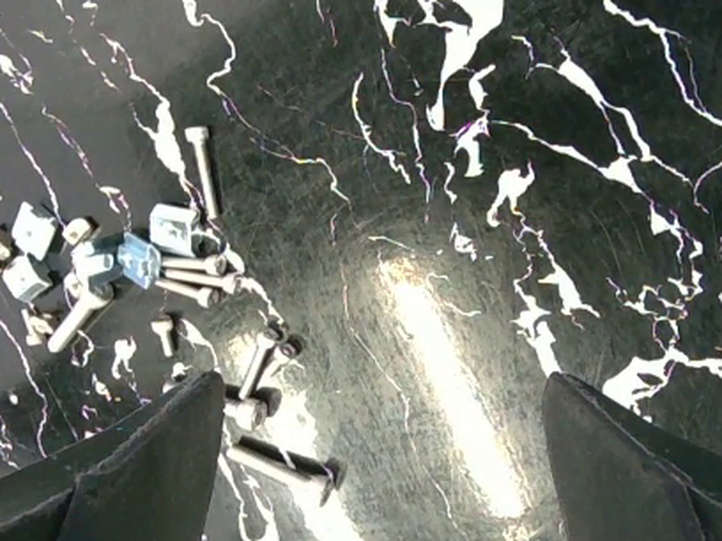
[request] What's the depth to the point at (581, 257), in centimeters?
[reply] 22.6 cm.
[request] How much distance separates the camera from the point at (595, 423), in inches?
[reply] 4.4 in.
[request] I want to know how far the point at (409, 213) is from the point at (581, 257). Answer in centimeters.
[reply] 6.1 cm.
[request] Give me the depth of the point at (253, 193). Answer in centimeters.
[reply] 26.8 cm.
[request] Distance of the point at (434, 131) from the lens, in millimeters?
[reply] 235 mm.
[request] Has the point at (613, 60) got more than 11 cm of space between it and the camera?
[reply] Yes.
